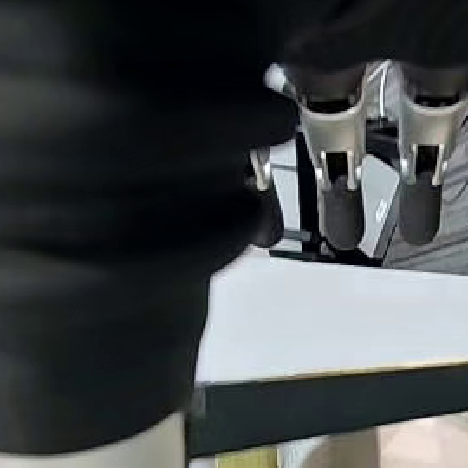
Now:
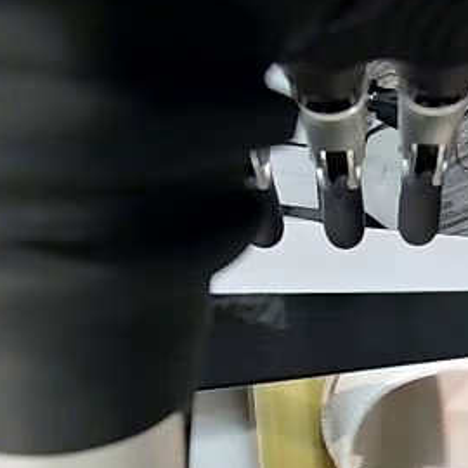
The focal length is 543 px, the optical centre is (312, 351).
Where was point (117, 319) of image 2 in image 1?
on the gripper
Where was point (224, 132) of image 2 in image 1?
on the gripper
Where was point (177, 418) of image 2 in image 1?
on the gripper
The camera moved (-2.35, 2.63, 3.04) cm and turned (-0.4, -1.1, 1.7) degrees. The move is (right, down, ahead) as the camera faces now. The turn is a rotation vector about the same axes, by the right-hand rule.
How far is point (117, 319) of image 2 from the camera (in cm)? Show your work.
Same point in image 1: it moves with the camera, so can't triangulate
Depth by eye ≈ 4.9 cm
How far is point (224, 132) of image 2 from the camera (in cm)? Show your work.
Same point in image 1: it moves with the camera, so can't triangulate
Depth by eye ≈ 5.1 cm
